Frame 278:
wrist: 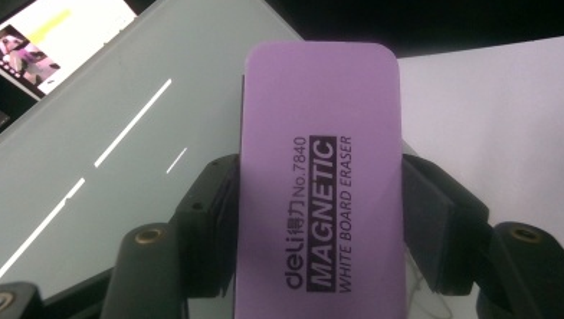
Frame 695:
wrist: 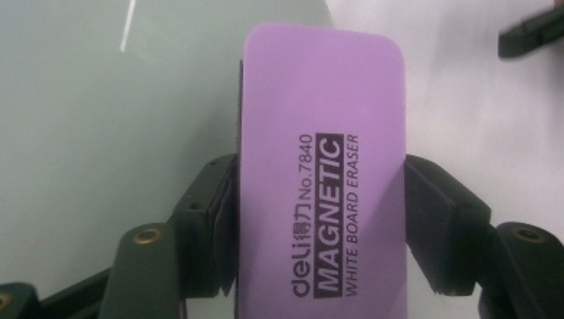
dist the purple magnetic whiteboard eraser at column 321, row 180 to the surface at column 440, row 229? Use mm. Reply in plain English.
Between the purple magnetic whiteboard eraser at column 321, row 180 and the surface at column 440, row 229, the distance is 29 millimeters.
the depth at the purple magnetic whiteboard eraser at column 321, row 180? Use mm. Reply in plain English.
The camera sees the purple magnetic whiteboard eraser at column 321, row 180 at a depth of 79 millimeters.
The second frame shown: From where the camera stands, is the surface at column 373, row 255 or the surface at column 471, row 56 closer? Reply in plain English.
Of the surface at column 373, row 255 and the surface at column 471, row 56, the one in front from the camera's view is the surface at column 373, row 255.
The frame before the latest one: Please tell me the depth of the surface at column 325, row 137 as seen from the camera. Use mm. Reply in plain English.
The surface at column 325, row 137 has a depth from the camera of 85 millimeters.
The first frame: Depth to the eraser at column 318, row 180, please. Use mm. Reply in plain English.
The camera sees the eraser at column 318, row 180 at a depth of 83 millimeters.
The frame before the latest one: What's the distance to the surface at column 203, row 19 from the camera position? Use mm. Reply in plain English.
The camera is separated from the surface at column 203, row 19 by 132 millimeters.
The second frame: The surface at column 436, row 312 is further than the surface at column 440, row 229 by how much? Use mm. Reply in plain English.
How much farther the surface at column 436, row 312 is than the surface at column 440, row 229 from the camera: 115 millimeters.
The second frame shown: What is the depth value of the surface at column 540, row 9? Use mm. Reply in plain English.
The depth of the surface at column 540, row 9 is 309 millimeters.
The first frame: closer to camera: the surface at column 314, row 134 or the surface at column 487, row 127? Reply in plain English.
Checking the surface at column 314, row 134 against the surface at column 487, row 127, the one with less depth is the surface at column 314, row 134.
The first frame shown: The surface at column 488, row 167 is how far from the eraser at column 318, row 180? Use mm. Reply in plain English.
The eraser at column 318, row 180 and the surface at column 488, row 167 sit about 293 millimeters from each other.
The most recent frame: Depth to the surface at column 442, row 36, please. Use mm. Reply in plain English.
From the lens, the surface at column 442, row 36 is about 304 millimeters away.
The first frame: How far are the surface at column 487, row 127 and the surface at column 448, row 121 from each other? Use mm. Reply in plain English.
The Euclidean distance from the surface at column 487, row 127 to the surface at column 448, row 121 measures 44 millimeters.
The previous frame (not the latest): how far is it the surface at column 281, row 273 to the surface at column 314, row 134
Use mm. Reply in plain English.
The segment joining the surface at column 281, row 273 and the surface at column 314, row 134 has a length of 37 millimeters.
